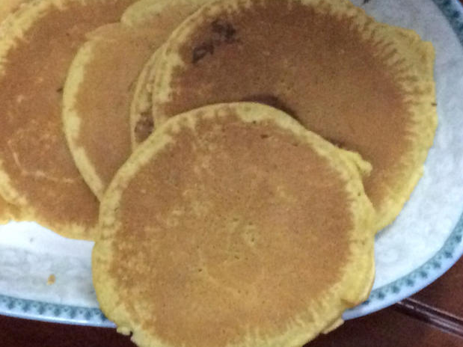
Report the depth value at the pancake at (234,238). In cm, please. 36.1
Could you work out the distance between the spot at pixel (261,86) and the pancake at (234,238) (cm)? 6.2
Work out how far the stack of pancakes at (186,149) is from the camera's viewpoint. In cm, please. 36.5
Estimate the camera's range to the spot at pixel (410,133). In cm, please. 37.4
